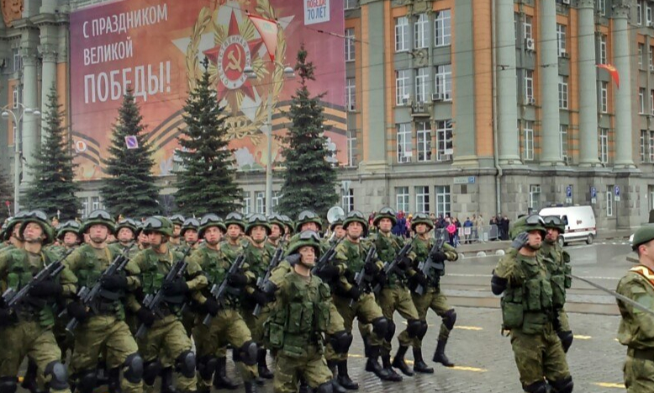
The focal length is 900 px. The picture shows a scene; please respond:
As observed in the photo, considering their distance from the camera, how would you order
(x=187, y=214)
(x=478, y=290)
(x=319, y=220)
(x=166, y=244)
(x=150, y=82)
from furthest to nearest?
(x=150, y=82) > (x=187, y=214) > (x=478, y=290) > (x=319, y=220) > (x=166, y=244)

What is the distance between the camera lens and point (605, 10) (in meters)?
52.6

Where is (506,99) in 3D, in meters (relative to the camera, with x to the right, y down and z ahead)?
(9.13, -4.92, 45.18)

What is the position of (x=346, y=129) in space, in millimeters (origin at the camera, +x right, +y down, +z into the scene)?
(1102, -3683, 49196)

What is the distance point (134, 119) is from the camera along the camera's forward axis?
46710mm

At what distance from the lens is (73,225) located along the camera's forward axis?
12451 millimetres

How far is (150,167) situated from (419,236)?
119ft

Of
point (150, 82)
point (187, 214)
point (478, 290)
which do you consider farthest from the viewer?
point (150, 82)

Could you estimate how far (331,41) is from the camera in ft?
156

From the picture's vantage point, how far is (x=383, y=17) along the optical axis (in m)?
48.5

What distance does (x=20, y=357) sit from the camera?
30.8 feet

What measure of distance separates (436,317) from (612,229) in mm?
35544

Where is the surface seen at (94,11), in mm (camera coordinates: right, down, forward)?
(-15672, -12545, 62012)

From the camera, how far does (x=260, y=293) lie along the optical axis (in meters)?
8.80

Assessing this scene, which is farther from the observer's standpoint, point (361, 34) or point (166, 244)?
point (361, 34)

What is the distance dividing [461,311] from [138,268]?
10833 mm

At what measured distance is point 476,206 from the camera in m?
44.8

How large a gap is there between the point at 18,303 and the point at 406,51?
40268 millimetres

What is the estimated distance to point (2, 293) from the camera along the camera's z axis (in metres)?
9.24

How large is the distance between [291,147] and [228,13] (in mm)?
15081

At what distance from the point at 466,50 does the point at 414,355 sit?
34766 mm

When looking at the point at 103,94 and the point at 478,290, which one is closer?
the point at 478,290

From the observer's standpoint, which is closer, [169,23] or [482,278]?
[482,278]
